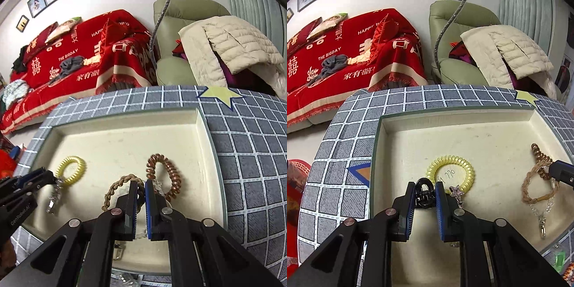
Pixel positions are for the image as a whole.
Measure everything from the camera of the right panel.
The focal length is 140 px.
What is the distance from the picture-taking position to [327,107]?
29.81 inches

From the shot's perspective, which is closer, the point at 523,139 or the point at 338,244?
the point at 338,244

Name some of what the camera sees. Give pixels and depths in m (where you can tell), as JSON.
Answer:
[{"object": "small star charm", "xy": [456, 191], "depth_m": 0.131}, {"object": "yellow coil hair tie", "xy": [451, 170]}, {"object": "cream tray", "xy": [468, 124], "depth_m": 0.216}]

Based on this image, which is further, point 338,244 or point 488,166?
point 488,166

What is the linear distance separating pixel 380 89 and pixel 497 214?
798 millimetres

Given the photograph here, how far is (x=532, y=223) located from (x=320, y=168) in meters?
0.31

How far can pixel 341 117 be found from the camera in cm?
23.7

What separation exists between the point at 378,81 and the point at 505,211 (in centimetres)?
79.5

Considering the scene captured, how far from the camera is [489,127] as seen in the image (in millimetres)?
213

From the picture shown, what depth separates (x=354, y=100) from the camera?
0.28 metres

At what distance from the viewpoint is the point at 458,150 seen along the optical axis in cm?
18.1

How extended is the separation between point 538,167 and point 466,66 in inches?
23.20

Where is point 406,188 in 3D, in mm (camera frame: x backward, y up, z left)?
(-147, -50, 28)

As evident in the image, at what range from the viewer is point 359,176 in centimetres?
15.6

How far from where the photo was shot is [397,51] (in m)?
0.59

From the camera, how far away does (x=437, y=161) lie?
0.16 metres

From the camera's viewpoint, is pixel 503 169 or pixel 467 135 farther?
pixel 467 135

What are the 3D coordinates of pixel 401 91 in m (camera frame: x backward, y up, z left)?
(-0.294, 0.122, 0.066)
